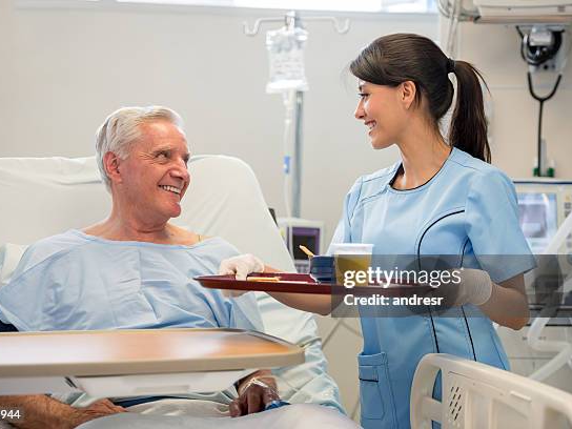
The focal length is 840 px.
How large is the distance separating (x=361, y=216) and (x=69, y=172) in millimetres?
988

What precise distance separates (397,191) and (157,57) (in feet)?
5.65

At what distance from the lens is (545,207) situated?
3112mm

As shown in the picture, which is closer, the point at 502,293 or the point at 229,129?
the point at 502,293

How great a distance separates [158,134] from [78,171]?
1.61 ft

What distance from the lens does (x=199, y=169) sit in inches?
104

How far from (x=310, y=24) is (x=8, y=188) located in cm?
157

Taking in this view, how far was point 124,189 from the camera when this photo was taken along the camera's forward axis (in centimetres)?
223

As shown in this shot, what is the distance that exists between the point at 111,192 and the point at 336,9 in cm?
167

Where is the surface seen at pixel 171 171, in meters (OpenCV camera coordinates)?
(-0.30, -0.11, 2.20)

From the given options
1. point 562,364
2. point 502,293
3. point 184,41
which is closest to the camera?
point 502,293

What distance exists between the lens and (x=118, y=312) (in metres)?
2.00

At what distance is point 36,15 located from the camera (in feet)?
11.1

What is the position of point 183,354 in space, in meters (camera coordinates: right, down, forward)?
(-0.16, 0.23, 1.35)

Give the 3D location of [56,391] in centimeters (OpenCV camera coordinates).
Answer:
(-39, 30, 143)

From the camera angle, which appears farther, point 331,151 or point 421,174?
point 331,151

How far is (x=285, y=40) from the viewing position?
3.02m

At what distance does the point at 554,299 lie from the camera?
290cm

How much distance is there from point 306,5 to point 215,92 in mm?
567

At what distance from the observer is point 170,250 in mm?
2183

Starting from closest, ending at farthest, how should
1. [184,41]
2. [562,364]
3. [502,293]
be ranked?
[502,293] < [562,364] < [184,41]

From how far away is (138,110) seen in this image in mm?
2256

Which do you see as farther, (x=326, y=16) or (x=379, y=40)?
(x=326, y=16)
